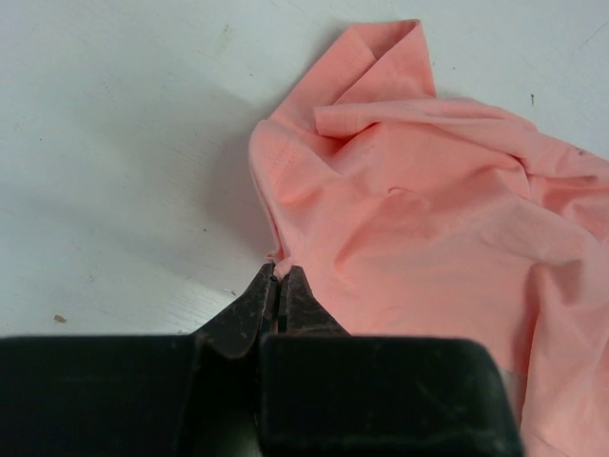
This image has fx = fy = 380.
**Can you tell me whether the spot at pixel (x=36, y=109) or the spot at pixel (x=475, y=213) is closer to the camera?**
spot at pixel (x=36, y=109)

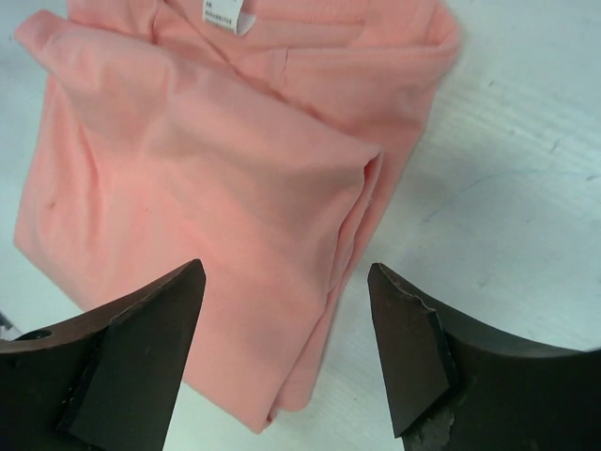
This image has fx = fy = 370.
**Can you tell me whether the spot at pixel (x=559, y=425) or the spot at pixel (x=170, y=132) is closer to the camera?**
spot at pixel (x=559, y=425)

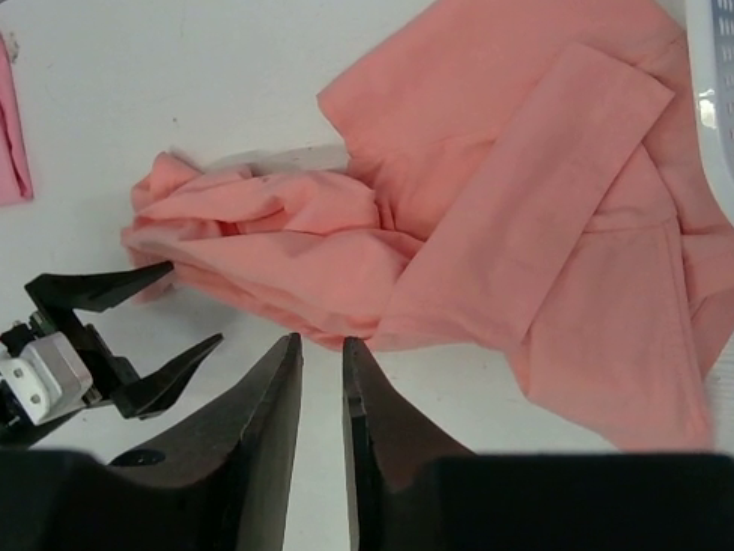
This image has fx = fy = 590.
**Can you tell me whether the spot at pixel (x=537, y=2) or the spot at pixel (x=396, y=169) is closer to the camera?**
spot at pixel (x=537, y=2)

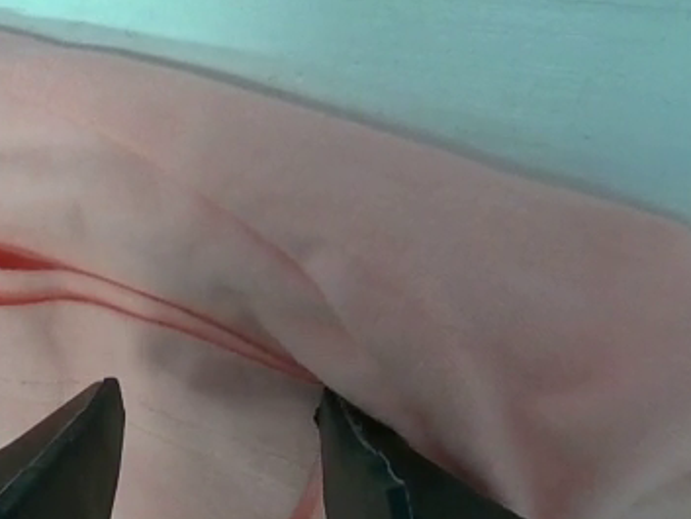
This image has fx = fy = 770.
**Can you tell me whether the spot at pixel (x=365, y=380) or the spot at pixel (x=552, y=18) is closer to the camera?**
spot at pixel (x=552, y=18)

